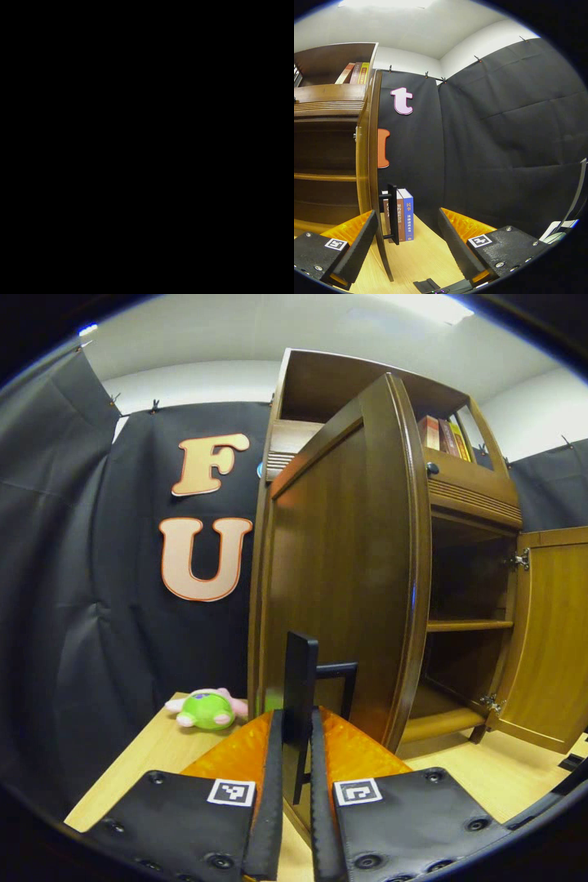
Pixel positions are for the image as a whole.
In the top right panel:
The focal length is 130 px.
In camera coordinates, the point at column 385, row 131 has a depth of 37 inches.
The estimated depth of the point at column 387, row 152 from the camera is 36 inches.
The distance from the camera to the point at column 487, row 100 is 35 inches.
